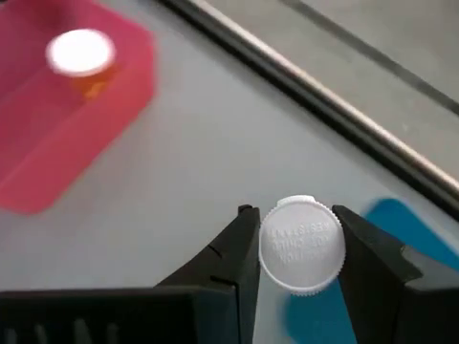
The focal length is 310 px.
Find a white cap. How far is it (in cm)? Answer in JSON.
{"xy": [301, 244], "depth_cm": 8.8}
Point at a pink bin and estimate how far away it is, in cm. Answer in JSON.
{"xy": [42, 130], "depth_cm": 28.4}
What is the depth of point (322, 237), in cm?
8.8
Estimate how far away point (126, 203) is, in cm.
26.9
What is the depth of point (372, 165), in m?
0.312
